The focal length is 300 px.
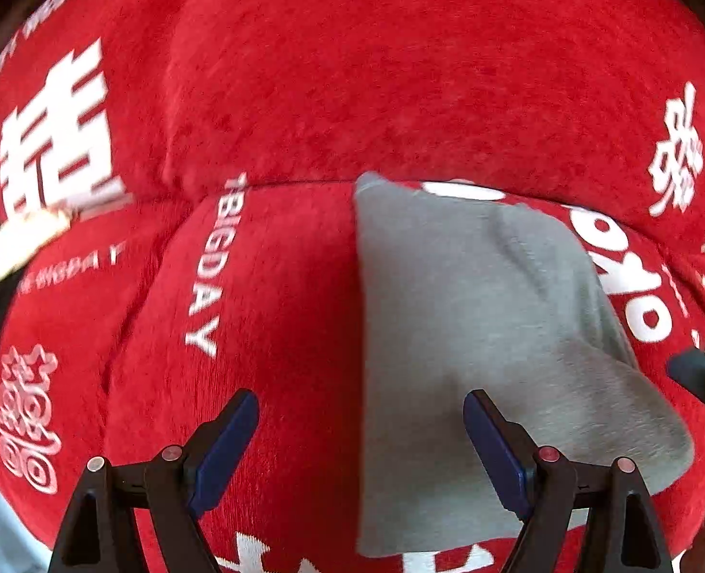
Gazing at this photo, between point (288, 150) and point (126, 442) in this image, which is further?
point (288, 150)

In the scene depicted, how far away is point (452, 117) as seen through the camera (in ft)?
0.723

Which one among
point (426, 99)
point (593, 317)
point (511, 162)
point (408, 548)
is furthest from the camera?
point (511, 162)

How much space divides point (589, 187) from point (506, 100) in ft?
0.509

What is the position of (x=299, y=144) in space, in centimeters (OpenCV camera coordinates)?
(-5.0, -13.5, 25.7)

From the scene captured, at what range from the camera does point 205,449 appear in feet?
0.226

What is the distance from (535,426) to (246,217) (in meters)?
0.303

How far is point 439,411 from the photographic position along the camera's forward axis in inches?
5.24

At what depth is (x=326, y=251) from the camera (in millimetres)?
253

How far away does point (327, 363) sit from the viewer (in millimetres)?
194

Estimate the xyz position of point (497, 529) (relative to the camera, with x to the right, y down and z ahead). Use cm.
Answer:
(7.1, 11.7, 9.5)

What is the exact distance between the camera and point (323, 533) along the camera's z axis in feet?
0.424

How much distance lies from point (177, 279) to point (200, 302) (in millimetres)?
52

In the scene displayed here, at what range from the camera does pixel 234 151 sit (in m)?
0.265

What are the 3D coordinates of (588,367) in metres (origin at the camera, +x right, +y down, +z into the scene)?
(0.138, 0.044, 0.128)

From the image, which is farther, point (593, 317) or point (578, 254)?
point (578, 254)

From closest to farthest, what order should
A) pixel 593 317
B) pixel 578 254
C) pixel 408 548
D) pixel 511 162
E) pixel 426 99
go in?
pixel 408 548
pixel 593 317
pixel 578 254
pixel 426 99
pixel 511 162

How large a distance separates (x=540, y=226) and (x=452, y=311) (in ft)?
0.384

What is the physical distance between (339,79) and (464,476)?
28.4cm

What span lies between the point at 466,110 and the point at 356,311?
198 millimetres

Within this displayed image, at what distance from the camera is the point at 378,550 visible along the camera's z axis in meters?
0.104

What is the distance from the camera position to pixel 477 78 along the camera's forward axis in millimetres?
188
